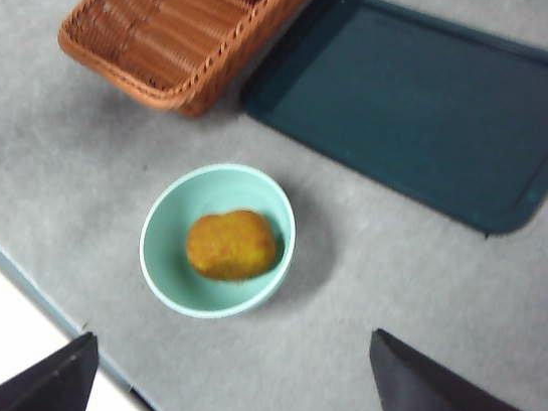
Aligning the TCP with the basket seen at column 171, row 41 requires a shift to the left.
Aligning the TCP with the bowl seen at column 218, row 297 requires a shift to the left.
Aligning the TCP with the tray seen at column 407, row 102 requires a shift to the right.
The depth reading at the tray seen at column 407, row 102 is thirty-nine centimetres.
